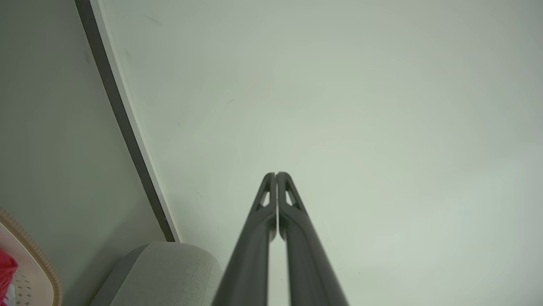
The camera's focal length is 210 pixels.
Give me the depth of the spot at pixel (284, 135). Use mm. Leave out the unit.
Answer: 669
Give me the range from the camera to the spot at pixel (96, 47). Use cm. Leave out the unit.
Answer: 54.0
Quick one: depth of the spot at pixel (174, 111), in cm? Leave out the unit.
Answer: 63.6
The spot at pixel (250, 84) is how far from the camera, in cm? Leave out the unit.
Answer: 59.1
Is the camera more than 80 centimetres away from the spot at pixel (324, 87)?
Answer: no
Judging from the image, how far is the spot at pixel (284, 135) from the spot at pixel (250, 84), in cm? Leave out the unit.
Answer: 18.7
